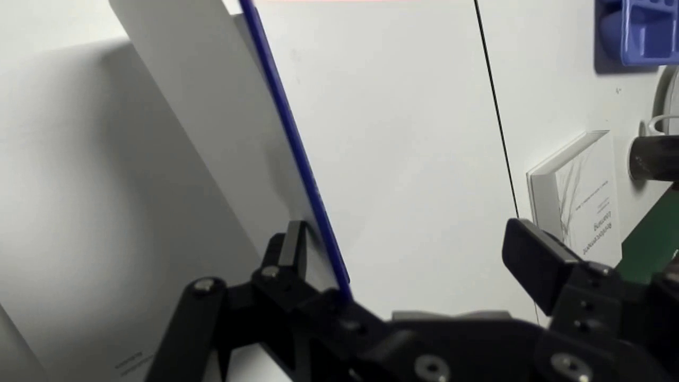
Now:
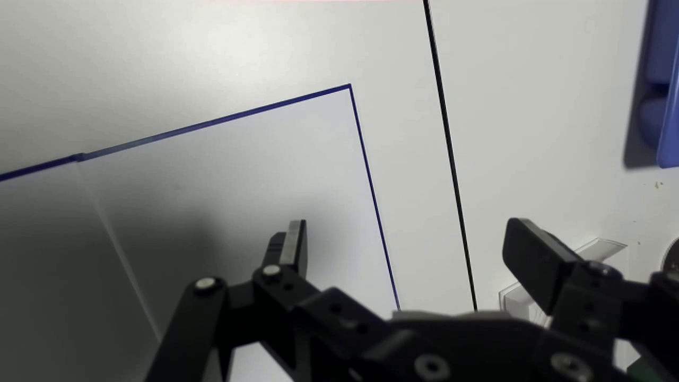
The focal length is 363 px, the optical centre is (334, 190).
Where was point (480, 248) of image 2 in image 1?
[510, 133]
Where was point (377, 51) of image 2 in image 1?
out of view
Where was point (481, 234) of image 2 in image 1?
[509, 120]
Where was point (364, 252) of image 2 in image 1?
[434, 129]
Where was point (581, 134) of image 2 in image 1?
[565, 42]
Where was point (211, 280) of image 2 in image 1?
on the gripper
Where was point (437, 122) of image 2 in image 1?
[472, 21]
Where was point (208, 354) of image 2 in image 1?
on the gripper
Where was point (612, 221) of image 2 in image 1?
[592, 119]
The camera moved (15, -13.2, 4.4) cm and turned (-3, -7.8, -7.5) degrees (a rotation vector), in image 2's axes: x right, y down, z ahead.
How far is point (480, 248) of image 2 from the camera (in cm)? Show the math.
Same point in image 1: (510, 133)
Lens distortion: small
Corrected for the turn = (510, 133) rotated by (3, 7.8, 7.5) degrees = (586, 137)
Disparity in y = 137 - 248 = -111 px
Pixels from centre = 137 - 190 = -53 px
Depth = (focal length · move down - pixels from centre · move ahead) / disparity = (363 · (-13.2) - (-53) · 4.4) / (-111) = (-4791.6 - (-233.2)) / (-111) = -4558.4 / (-111) = 41.1 cm
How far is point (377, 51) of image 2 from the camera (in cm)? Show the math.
Same point in image 1: out of view, so can't triangulate
Depth by eye ≈ 31.4 cm
